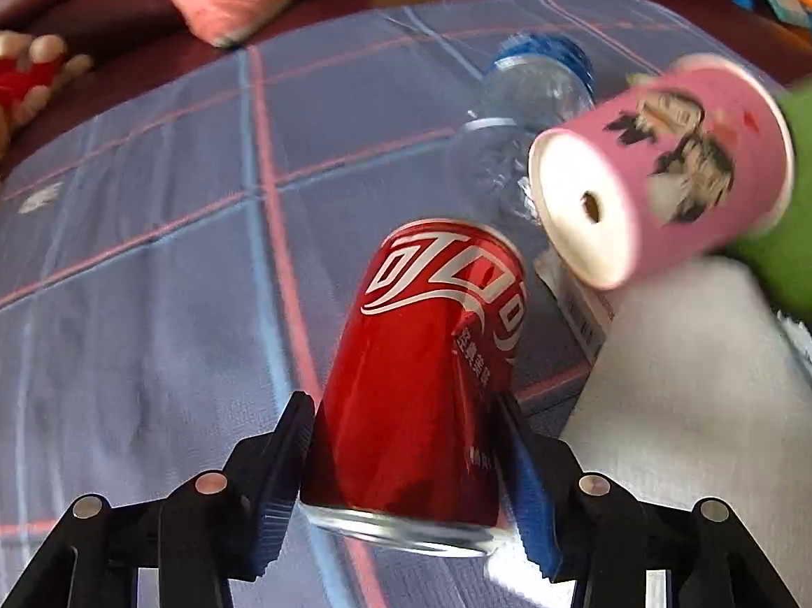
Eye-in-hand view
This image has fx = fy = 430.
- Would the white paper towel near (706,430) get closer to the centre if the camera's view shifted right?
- Yes.
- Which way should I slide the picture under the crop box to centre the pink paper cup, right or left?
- Left.
